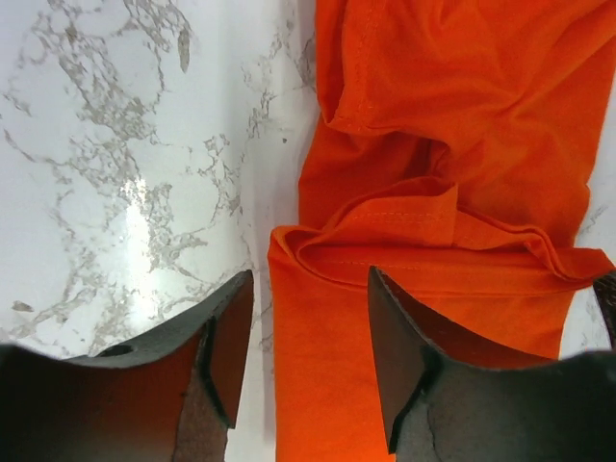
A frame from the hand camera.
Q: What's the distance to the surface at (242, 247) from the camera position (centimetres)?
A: 20.8
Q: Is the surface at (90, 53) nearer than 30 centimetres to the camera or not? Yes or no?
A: Yes
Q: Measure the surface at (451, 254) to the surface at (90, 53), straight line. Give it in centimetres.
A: 20.5
